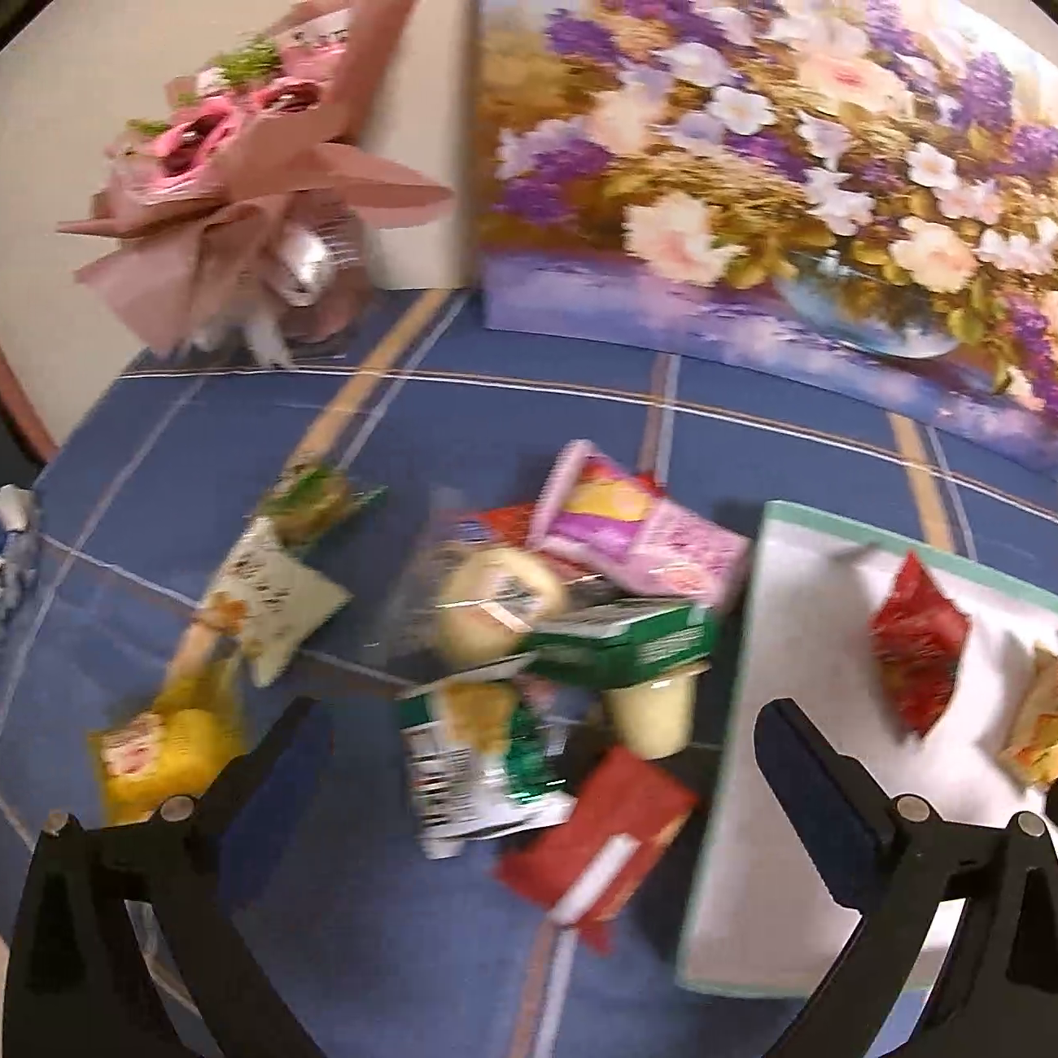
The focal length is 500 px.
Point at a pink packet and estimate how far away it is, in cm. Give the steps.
Pixel: (641, 530)
Opposite edges: (543, 486), (732, 585)
Span in pixels = √((732 − 543)² + (585 − 486)²) = 213 px
Actual span ≈ 10.2 cm
Distance = focal length × actual span ÷ span in pixels = 500 × 10.2 ÷ 213 = 23.9 cm
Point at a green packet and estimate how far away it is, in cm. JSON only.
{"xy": [625, 644], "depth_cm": 16.7}
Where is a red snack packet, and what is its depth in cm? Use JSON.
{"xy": [914, 644], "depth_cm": 17.8}
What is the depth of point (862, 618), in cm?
23.3
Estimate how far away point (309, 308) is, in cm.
35.0
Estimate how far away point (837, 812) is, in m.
0.067
